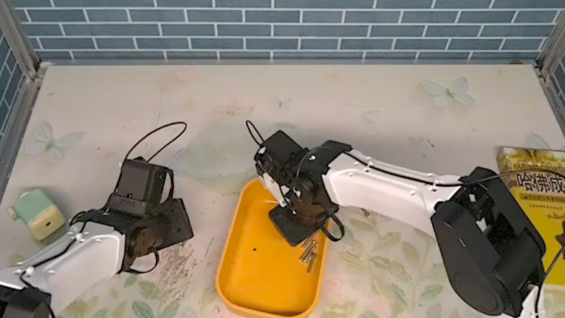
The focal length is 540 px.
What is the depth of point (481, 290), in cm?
54.8
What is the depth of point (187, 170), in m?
1.05
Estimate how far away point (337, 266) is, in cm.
92.9
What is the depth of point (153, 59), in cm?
127.5
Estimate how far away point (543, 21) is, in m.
1.19
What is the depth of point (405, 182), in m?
0.62
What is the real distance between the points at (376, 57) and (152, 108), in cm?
52.3
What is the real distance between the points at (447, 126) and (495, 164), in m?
0.12
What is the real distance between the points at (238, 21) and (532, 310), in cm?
80.9
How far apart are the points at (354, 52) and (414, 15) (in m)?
0.17
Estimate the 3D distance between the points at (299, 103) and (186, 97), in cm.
24.2
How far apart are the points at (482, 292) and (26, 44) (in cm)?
105.7
